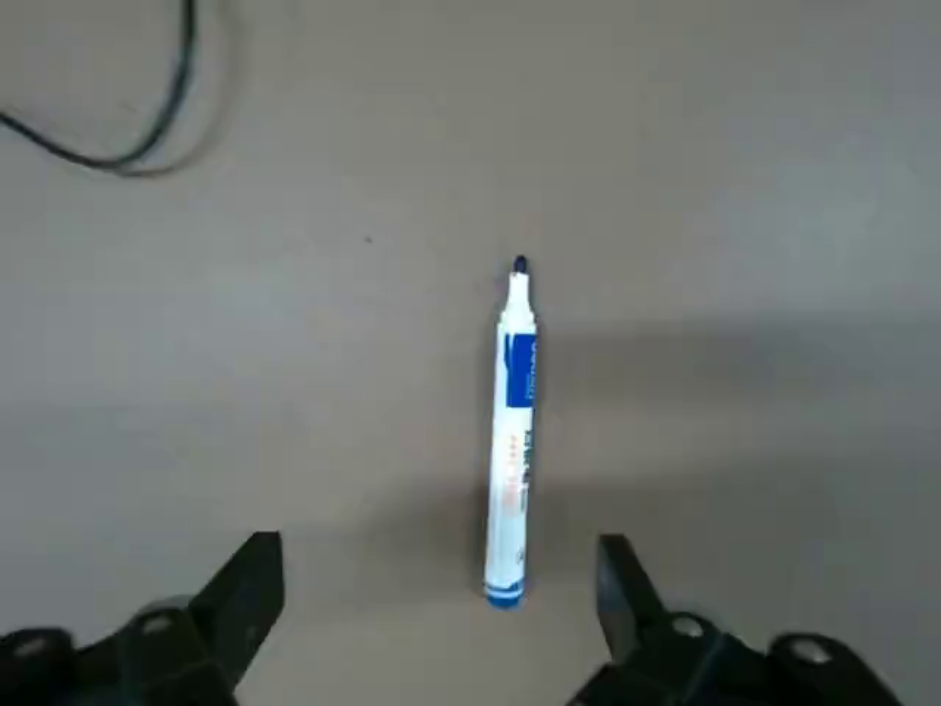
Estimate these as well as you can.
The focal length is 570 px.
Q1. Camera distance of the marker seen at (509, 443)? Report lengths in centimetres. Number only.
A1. 22.0

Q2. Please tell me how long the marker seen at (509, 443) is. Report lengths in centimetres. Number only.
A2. 13.7

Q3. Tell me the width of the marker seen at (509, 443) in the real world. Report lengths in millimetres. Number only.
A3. 17

